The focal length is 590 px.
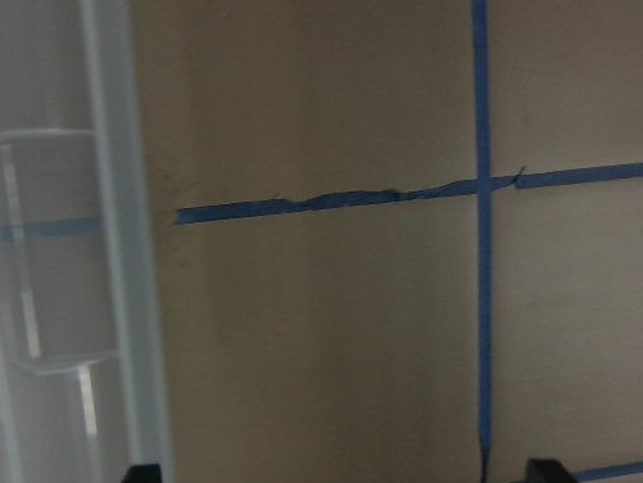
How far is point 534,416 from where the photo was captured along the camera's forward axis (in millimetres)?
456

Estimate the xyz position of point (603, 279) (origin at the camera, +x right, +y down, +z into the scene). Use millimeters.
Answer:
(208, 28, 443)

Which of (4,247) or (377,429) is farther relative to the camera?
(377,429)

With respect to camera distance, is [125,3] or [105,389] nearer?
[125,3]

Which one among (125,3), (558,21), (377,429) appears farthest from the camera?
(377,429)

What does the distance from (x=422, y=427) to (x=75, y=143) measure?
1.039ft

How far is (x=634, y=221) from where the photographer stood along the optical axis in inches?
17.21

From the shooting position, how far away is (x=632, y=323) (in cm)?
45.3

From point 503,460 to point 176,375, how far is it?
0.259 m

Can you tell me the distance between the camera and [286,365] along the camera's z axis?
1.384 ft

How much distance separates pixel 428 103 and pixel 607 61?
12.8 centimetres

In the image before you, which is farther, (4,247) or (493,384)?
(493,384)

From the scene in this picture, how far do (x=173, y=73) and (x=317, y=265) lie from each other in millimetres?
157

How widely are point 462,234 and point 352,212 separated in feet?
0.265

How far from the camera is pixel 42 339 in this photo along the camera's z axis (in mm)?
395

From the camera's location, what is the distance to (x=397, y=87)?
396 mm

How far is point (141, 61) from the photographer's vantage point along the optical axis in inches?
14.62

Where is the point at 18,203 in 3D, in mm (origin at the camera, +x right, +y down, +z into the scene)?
(-195, -24, 377)

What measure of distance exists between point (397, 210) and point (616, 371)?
0.217m

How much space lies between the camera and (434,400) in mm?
442

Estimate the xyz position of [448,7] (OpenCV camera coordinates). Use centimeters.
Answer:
(8.2, -15.2, 39.1)

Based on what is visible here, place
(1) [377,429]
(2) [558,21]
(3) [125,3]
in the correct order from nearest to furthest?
(3) [125,3] → (2) [558,21] → (1) [377,429]

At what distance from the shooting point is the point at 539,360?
0.448 meters
